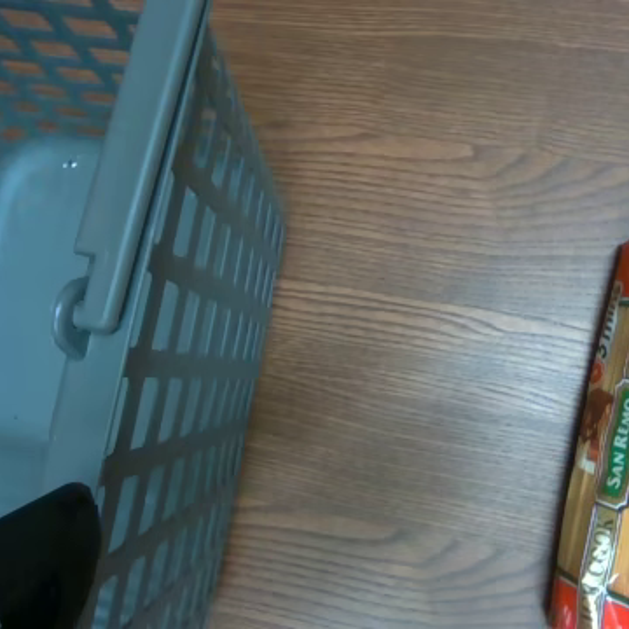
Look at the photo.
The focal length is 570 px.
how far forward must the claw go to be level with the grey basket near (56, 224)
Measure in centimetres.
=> 35.8
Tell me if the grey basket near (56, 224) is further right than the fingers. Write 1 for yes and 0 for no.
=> 0
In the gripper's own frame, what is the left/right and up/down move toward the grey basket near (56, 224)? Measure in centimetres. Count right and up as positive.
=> [-26.1, -5.8]
